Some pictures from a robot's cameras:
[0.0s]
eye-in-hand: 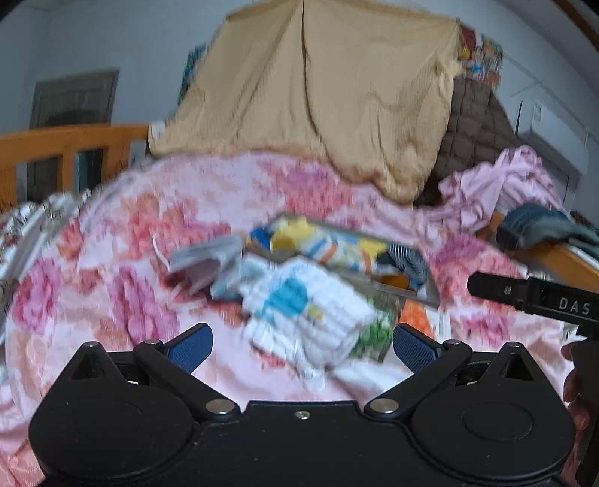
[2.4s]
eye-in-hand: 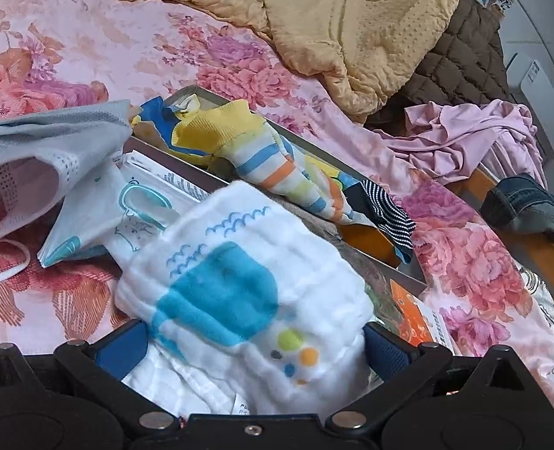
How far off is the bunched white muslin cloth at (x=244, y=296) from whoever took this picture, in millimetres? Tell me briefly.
The camera is 129 millimeters from the bunched white muslin cloth at (x=244, y=296).
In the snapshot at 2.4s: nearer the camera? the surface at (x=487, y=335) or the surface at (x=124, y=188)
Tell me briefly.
The surface at (x=124, y=188), it seems.
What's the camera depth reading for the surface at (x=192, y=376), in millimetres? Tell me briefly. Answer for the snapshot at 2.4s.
Somewhere near 125 millimeters.
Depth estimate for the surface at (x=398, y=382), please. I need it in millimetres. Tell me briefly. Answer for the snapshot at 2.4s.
73 millimeters or so.
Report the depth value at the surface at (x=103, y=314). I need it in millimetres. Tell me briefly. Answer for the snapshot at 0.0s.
Its depth is about 228 millimeters.
